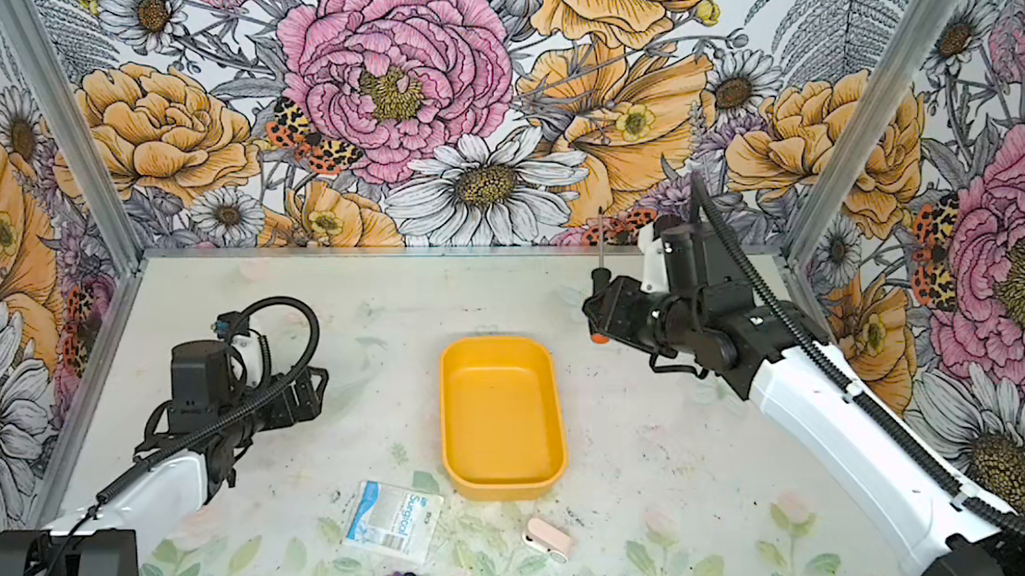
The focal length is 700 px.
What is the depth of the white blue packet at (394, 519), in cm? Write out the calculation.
Physical size ≈ 10.9 cm
Edges: (354, 507), (434, 531)
Apparent size = √((434 - 354)² + (531 - 507)²) = 84 px
Depth = focal length × physical size / apparent size = 700 × 10.9 / 84 = 90.8 cm
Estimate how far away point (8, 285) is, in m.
0.934
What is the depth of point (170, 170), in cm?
115.2
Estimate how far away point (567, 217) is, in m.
1.220
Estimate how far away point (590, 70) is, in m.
1.016
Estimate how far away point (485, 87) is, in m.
1.037
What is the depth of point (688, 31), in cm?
97.1
